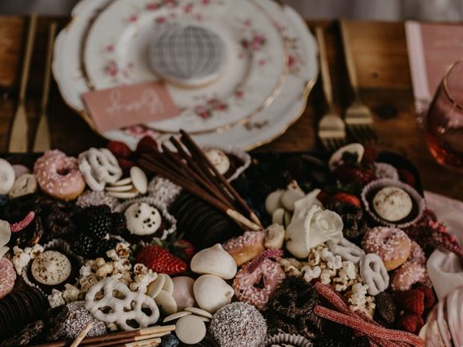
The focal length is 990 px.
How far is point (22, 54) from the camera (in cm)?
109.3
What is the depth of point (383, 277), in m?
0.854
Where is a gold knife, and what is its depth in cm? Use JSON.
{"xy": [20, 111], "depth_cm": 103.9}
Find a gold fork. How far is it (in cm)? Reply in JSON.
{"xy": [331, 117], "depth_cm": 104.2}
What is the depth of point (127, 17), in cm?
107.6
